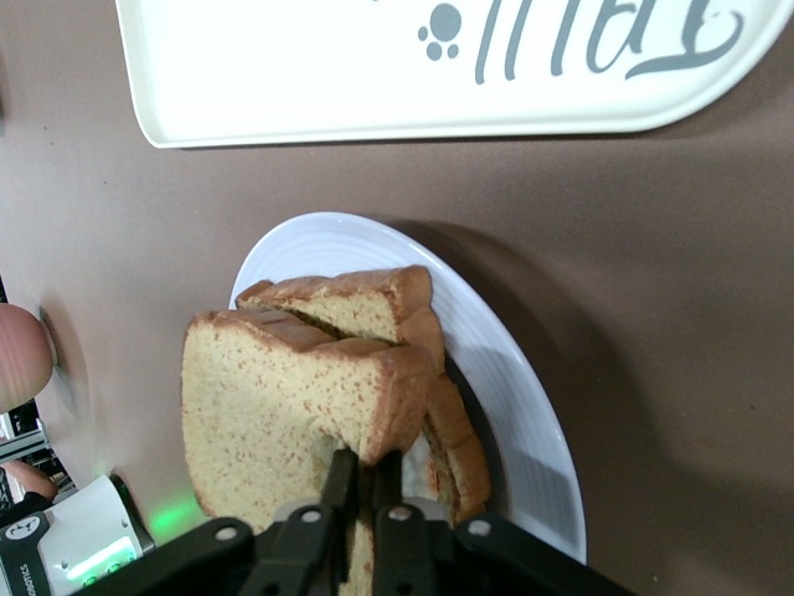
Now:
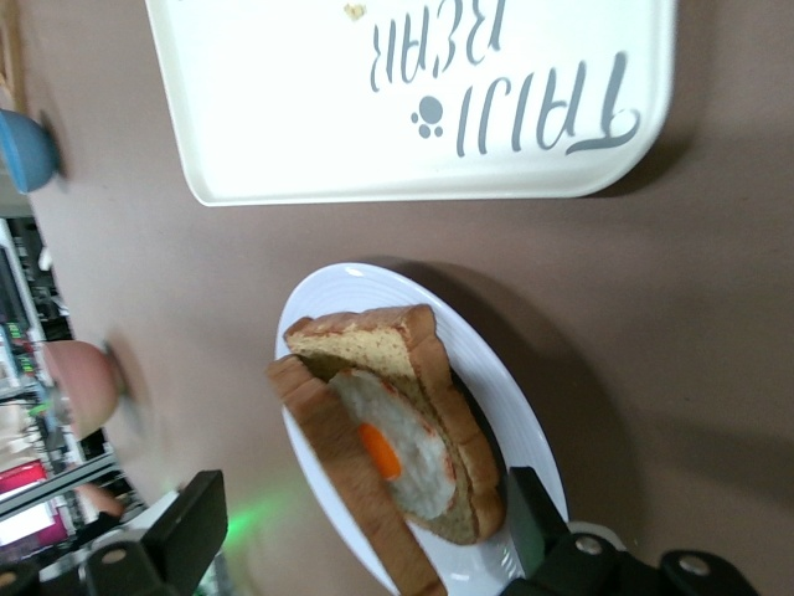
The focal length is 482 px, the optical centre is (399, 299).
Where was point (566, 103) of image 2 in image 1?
[635, 7]
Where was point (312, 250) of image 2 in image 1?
[279, 204]
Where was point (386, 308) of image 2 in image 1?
[368, 271]
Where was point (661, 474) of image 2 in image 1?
[703, 500]
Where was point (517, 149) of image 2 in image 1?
[558, 73]
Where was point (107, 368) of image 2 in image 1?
[41, 336]
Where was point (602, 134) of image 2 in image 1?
[682, 49]
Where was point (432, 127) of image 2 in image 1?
[445, 45]
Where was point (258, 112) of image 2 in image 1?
[226, 32]
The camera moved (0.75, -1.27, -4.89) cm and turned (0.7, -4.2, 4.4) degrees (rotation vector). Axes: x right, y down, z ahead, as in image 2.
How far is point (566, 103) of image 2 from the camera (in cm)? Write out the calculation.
In image 1: (635, 7)
Lens distortion: small
Without the rotation = (635, 7) rotated by (-0.7, 4.2, -4.4) degrees = (654, -15)
Shift in y = -15 − 103 = -118 px
Pixels from centre = -15 − 299 = -314 px
Depth = (focal length × move down − pixels from centre × move ahead) ÷ shift = (482 × (-1.27) − (-314) × (-4.89)) ÷ (-118) = (-612.14 − 1535.46) ÷ (-118) = -2147.6 ÷ (-118) = 18.2 cm
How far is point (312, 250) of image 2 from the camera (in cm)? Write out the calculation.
In image 1: (279, 204)
Lens distortion: small
Without the rotation = (279, 204) rotated by (-0.7, 4.2, -4.4) degrees = (310, 220)
Shift in y = 220 − 250 = -30 px
Pixels from centre = 220 − 299 = -79 px
Depth = (focal length × move down − pixels from centre × move ahead) ÷ shift = (482 × (-1.27) − (-79) × (-4.89)) ÷ (-30) = (-612.14 − 386.31) ÷ (-30) = -998.45 ÷ (-30) = 33.3 cm
